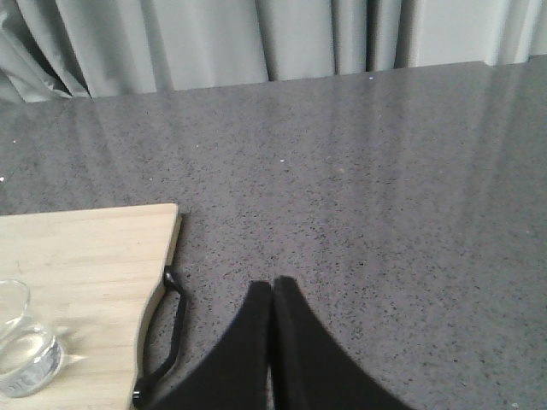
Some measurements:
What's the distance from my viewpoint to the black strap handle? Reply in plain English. It's roughly 10.6 inches from the lens.
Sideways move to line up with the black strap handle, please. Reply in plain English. Roughly 3.2 inches left for the black strap handle.
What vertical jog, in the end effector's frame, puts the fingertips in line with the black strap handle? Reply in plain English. You need 5.4 inches down.
